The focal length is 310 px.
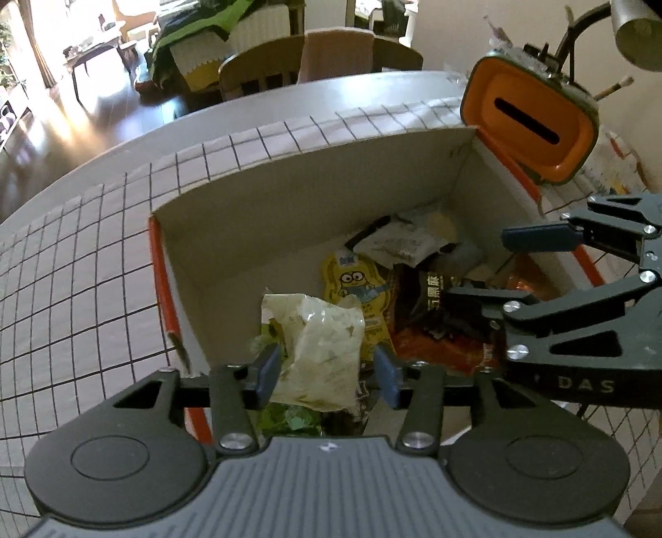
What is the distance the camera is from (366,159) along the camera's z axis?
22.5 cm

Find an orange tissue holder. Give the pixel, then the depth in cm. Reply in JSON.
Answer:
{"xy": [533, 120], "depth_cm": 29.2}

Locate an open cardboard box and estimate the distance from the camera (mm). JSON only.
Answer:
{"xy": [289, 198], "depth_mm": 225}

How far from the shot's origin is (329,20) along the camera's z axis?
150.7 cm

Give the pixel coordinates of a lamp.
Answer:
[637, 29]

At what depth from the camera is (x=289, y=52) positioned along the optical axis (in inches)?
20.80

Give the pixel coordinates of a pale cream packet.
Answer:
(320,352)

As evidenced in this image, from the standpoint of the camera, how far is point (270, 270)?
0.27 m

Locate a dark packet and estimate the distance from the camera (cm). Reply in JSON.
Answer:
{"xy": [430, 298], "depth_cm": 19.9}

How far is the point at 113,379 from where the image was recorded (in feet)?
0.73

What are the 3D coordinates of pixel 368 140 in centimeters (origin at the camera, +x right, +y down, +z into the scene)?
(3.0, -9.9, 21.0)

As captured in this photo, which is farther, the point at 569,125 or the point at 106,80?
the point at 106,80

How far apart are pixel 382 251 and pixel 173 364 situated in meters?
0.20

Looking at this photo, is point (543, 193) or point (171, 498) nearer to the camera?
point (171, 498)

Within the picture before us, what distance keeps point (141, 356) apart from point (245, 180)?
0.593 ft

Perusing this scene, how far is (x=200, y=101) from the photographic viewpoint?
157.5 centimetres

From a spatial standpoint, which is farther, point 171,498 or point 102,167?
point 102,167

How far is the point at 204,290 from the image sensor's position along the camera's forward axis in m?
0.26

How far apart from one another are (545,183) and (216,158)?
0.46 m

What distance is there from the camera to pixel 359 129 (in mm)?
383

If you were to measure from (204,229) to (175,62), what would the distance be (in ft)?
5.55

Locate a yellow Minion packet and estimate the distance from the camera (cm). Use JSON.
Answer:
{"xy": [355, 285], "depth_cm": 25.2}

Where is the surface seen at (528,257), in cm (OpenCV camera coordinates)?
(16.9, -1.5, 22.2)
